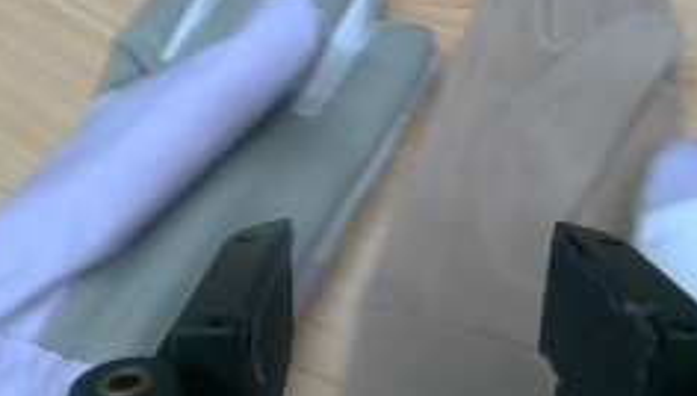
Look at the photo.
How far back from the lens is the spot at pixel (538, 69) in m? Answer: Maybe 0.223 meters.
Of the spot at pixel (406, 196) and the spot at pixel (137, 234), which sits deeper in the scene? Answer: The spot at pixel (406, 196), by depth.
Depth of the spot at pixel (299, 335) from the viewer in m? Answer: Maybe 0.197 meters.
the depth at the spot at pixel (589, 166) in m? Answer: I'd estimate 0.204 meters.
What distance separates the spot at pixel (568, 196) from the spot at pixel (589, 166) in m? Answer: About 0.013 meters.
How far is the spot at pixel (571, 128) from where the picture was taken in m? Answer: That's 0.208 meters.
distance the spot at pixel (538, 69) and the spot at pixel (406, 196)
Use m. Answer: Approximately 0.063 meters.
